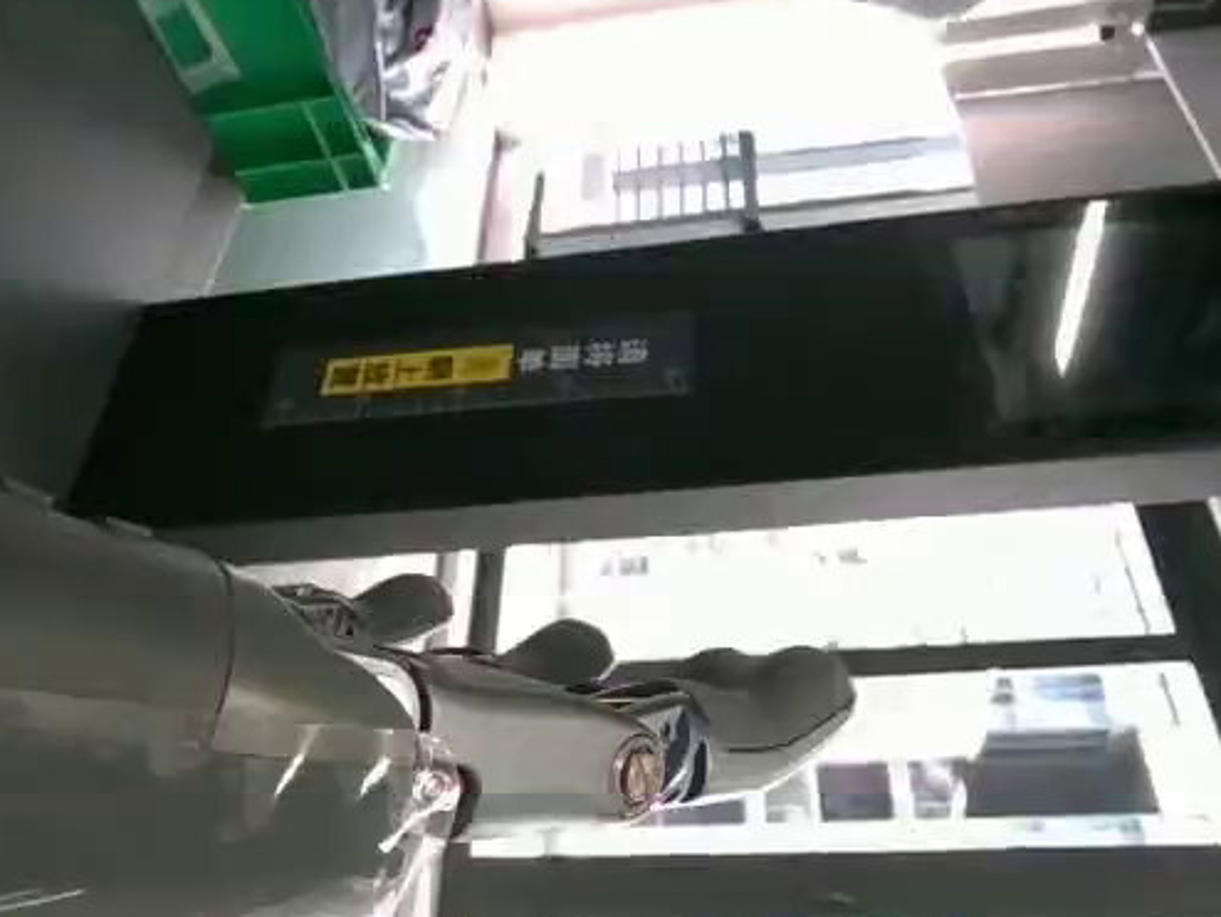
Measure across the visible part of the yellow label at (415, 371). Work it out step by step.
Physical size ≈ 9.4 cm
Edge pixels: (323, 379), (513, 363)
Size in the image = √((513 − 323)² + (379 − 363)²) = 191 px
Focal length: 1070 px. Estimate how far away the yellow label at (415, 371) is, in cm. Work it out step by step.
Depth = focal length × physical size ÷ size in the image = 1070 × 9.4 ÷ 191 = 52.7 cm
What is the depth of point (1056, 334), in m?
0.45
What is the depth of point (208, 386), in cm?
53.3
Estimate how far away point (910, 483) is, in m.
0.43
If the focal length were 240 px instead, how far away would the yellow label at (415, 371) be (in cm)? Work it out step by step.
Depth = focal length × physical size ÷ size in the image = 240 × 9.4 ÷ 191 = 11.8 cm
